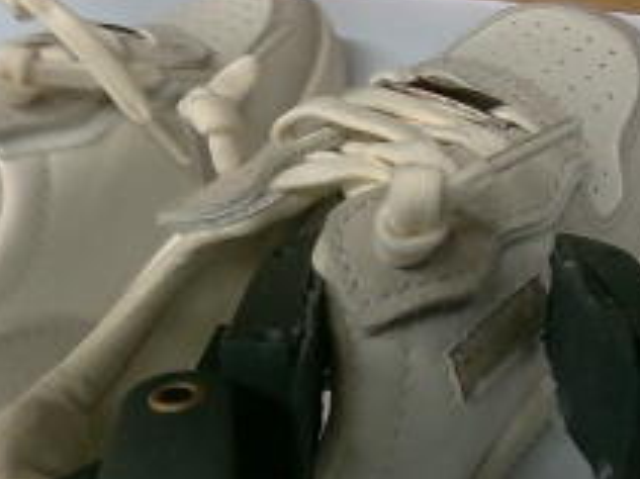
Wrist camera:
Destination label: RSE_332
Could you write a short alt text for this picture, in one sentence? Close-up of pale lace-up shoes with dark gripper fingers in front of them.
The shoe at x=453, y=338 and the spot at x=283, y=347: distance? 2.4 cm
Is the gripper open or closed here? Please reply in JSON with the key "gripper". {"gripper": "open"}
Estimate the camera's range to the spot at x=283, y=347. 6.8 cm
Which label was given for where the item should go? The label is RSE_332.
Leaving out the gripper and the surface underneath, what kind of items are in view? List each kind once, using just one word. Shoes
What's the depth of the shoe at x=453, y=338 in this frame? 8.0 cm
